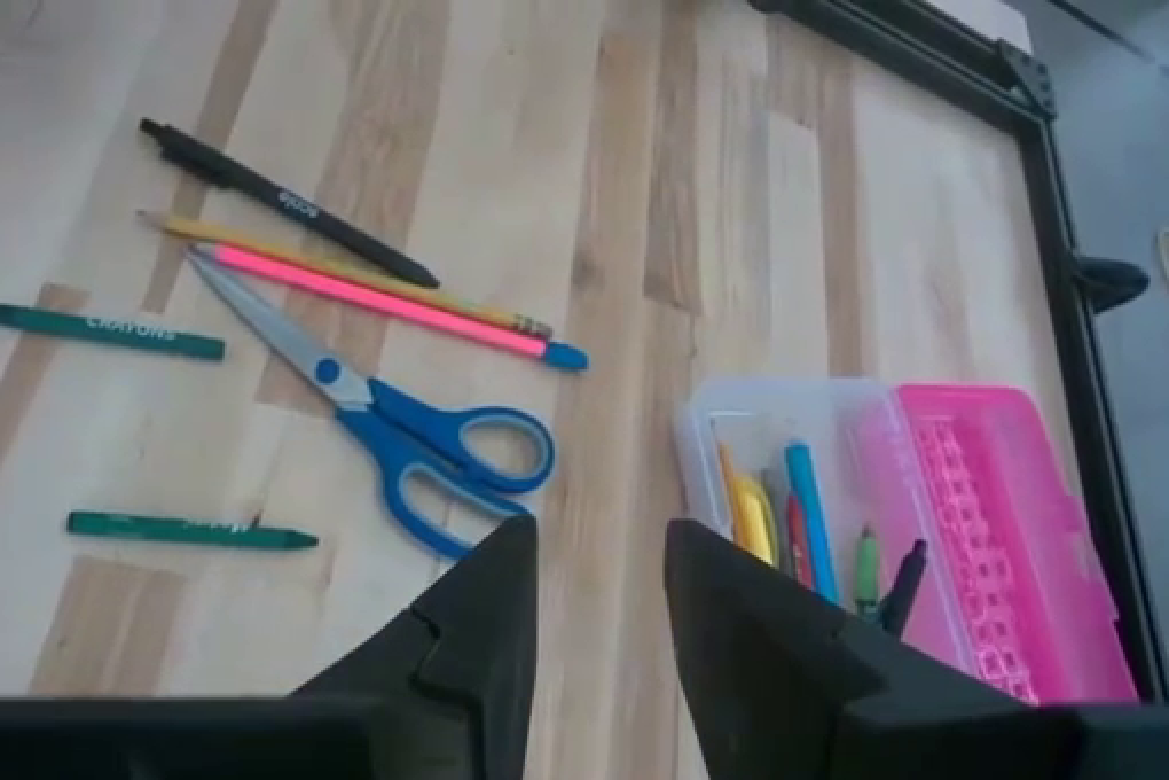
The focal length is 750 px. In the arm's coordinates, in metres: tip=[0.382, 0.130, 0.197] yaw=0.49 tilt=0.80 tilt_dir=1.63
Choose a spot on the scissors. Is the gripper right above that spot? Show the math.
Scissors: pixel (406, 432)
Spot straight below the gripper: (346, 637)
Gap right in the image ≈ 0.017 m
Gap up in the image ≈ 0.085 m
Image right, in the arm's axes = (cos(yaw), sin(yaw)) = (cos(0.49), sin(0.49)) = (0.882, 0.471)
Image up, in the arm's axes = (-sin(yaw), cos(yaw)) = (-0.471, 0.882)
Move = gap right × image right + gap up × image up = 0.017 × (0.882, 0.471) + 0.085 × (-0.471, 0.882) = (-0.025, 0.083) m
Goal = tip + move = (0.382, 0.130) + (-0.025, 0.083) = (0.357, 0.213) m
Distance to move = √((-0.025)² + 0.083²) = 0.087 m
Lined up (within 0.02 m)? 0.087 ≥ 0.02, so no
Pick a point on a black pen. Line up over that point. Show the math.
Black pen: pixel (189, 152)
Spot straight below the gripper: (346, 637)
Gap right in the image ≈ -0.088 m
Gap up in the image ≈ 0.201 m
Image right, in the arm's axes = (cos(yaw), sin(yaw)) = (cos(0.49), sin(0.49)) = (0.882, 0.471)
Image up, in the arm's axes = (-sin(yaw), cos(yaw)) = (-0.471, 0.882)
Move = gap right × image right + gap up × image up = -0.088 × (0.882, 0.471) + 0.201 × (-0.471, 0.882) = (-0.172, 0.136) m
Goal = tip + move = (0.382, 0.130) + (-0.172, 0.136) = (0.210, 0.266) m
Distance to move = √((-0.172)² + 0.136²) = 0.219 m
Lined up before the move (within 0.02 m)? 0.219 ≥ 0.02, so no
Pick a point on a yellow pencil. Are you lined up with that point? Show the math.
Yellow pencil: pixel (189, 228)
Spot straight below the gripper: (346, 637)
Gap right in the image ≈ -0.082 m
Gap up in the image ≈ 0.165 m
Image right, in the arm's axes = (cos(yaw), sin(yaw)) = (cos(0.49), sin(0.49)) = (0.882, 0.471)
Image up, in the arm's axes = (-sin(yaw), cos(yaw)) = (-0.471, 0.882)
Move = gap right × image right + gap up × image up = -0.082 × (0.882, 0.471) + 0.165 × (-0.471, 0.882) = (-0.150, 0.107) m
Goal = tip + move = (0.382, 0.130) + (-0.150, 0.107) = (0.232, 0.237) m
Distance to move = √((-0.150)² + 0.107²) = 0.184 m
Lined up (within 0.02 m)? 0.184 ≥ 0.02, so no
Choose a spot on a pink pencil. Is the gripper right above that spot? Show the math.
Pink pencil: pixel (555, 354)
Spot straight below the gripper: (346, 637)
Gap right in the image ≈ 0.089 m
Gap up in the image ≈ 0.136 m
Image right, in the arm's axes = (cos(yaw), sin(yaw)) = (cos(0.49), sin(0.49)) = (0.882, 0.471)
Image up, in the arm's axes = (-sin(yaw), cos(yaw)) = (-0.471, 0.882)
Move = gap right × image right + gap up × image up = 0.089 × (0.882, 0.471) + 0.136 × (-0.471, 0.882) = (0.014, 0.162) m
Goal = tip + move = (0.382, 0.130) + (0.014, 0.162) = (0.396, 0.292) m
Distance to move = √(0.014² + 0.162²) = 0.163 m
Lined up (within 0.02 m)? 0.163 ≥ 0.02, so no
